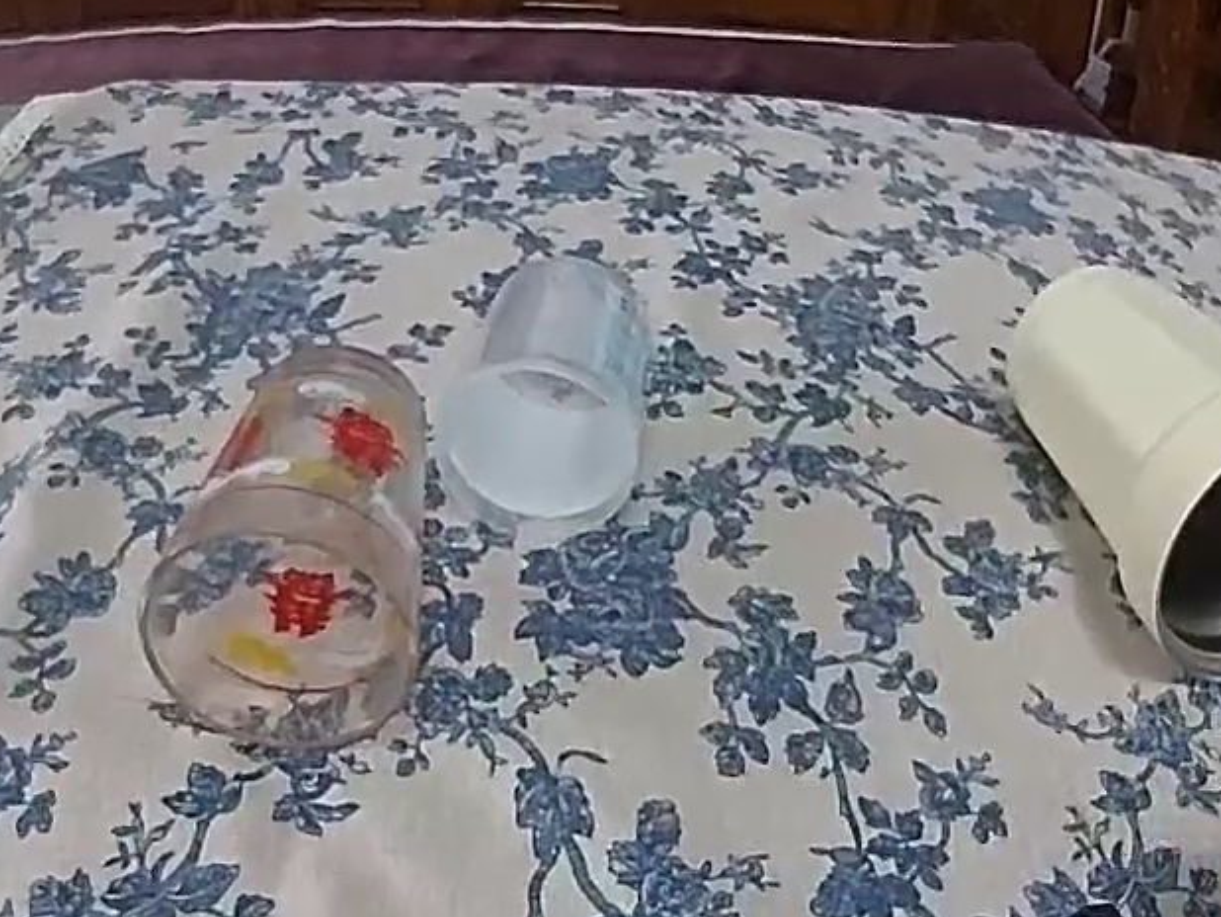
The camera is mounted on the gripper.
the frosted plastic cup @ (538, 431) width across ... 5.7 cm
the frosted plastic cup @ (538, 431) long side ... 8.7 cm
